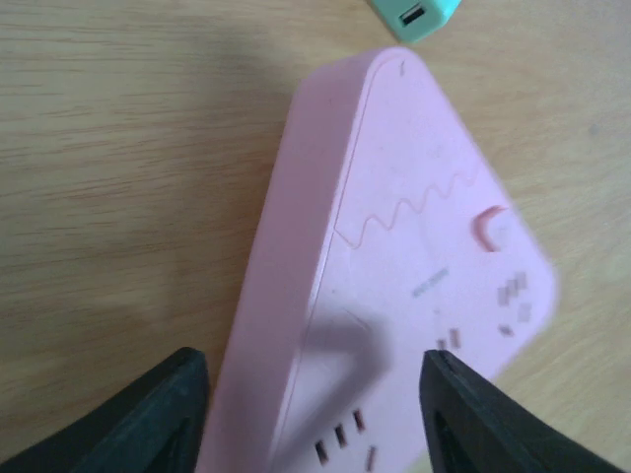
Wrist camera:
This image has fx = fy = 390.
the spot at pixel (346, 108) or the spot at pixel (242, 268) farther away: the spot at pixel (242, 268)
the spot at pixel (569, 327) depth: 24.0 centimetres
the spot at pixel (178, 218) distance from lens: 11.4 centimetres
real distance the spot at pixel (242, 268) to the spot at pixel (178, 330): 2.6 centimetres
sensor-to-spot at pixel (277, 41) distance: 13.5 centimetres
